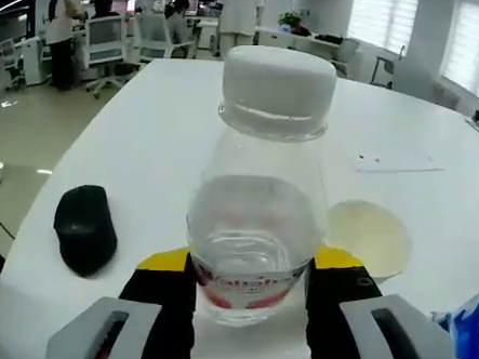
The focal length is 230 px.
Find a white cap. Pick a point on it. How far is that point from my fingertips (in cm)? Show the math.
Where the fingertips would meet: at (245, 235), depth ~ 12.4 cm
White cap: at (277, 89), depth ~ 5.2 cm
Ahead = object depth - fingertip depth = 5.2 - 12.4 = -7.2 cm
Right of the fingertips ~ 0.9 cm
Down from the fingertips ~ -6.4 cm
Total distance = sqrt(ahead**2 + right**2 + down**2) = sqrt((-7.2)**2 + 0.9**2 + (-6.4)**2) = 9.7 cm
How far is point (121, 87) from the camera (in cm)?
228.5
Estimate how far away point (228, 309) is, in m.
0.097
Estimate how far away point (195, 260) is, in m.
0.083
